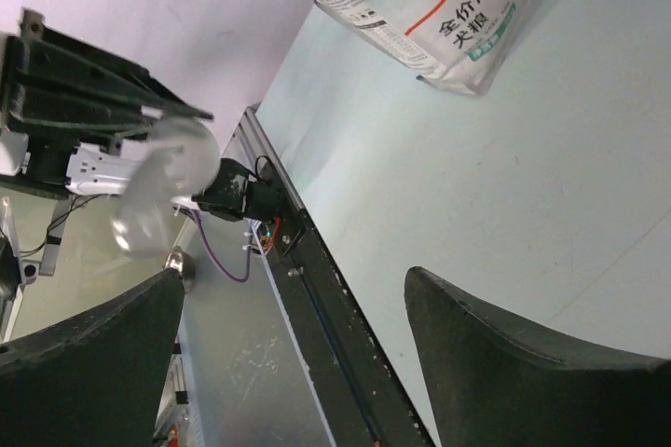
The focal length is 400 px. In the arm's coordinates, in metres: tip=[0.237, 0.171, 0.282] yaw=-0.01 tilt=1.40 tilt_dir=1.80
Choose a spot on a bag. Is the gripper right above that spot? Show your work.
Bag: pixel (446, 37)
Where the gripper would land: (591, 328)
Error right in the image ≈ -0.020 m
Error up in the image ≈ 0.260 m
Image right, in the arm's axes = (cos(yaw), sin(yaw)) = (cos(-0.01), sin(-0.01)) = (1.000, -0.010)
Image up, in the arm's axes = (-sin(yaw), cos(yaw)) = (0.010, 1.000)
Move = error right · image right + error up · image up = -0.020 · (1.000, -0.010) + 0.260 · (0.010, 1.000) = (-0.017, 0.260) m
Target = tip + move = (0.237, 0.171) + (-0.017, 0.260) = (0.220, 0.431) m
Length of the move = √((-0.017)² + 0.260²) = 0.261 m
Lined up (within 0.02 m)? 0.261 ≥ 0.02, so no
